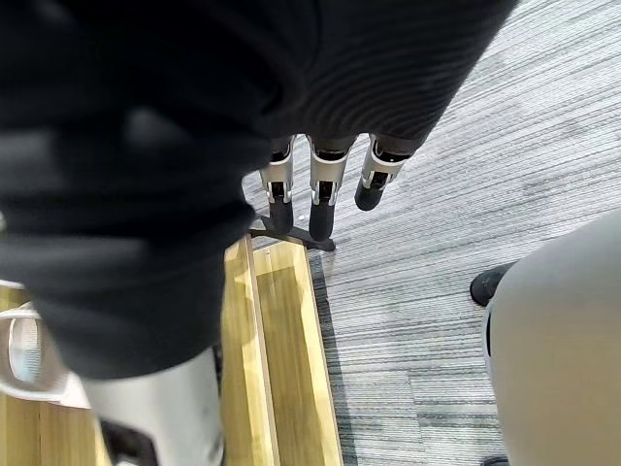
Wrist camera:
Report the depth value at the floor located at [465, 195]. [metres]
0.528 m
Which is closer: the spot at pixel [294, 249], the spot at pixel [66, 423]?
The spot at pixel [66, 423]
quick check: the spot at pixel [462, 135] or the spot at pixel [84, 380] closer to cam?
The spot at pixel [84, 380]
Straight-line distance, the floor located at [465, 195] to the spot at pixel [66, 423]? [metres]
0.663 m
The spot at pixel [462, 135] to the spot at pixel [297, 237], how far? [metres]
0.361 m
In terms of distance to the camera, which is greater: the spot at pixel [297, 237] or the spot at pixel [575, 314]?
The spot at pixel [297, 237]
